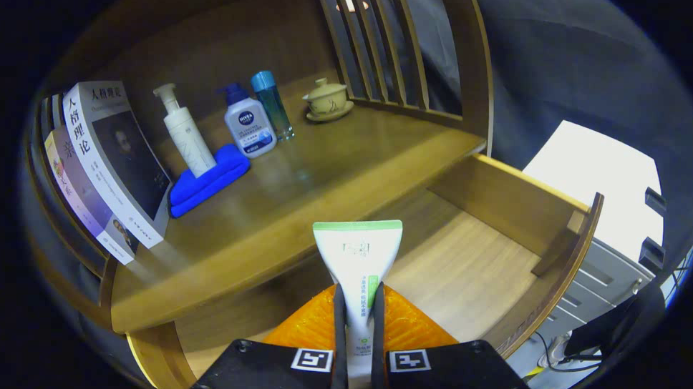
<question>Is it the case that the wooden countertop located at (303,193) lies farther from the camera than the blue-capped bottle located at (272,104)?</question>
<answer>no</answer>
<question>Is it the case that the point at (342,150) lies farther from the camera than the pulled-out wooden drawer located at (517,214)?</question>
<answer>yes</answer>
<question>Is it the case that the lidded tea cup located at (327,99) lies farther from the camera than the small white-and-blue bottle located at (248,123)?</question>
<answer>yes</answer>
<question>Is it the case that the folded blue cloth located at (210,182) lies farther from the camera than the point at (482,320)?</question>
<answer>yes</answer>
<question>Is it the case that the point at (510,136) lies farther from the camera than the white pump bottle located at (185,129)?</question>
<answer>yes</answer>
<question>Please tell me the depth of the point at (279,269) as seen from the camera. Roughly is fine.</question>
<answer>17 centimeters</answer>
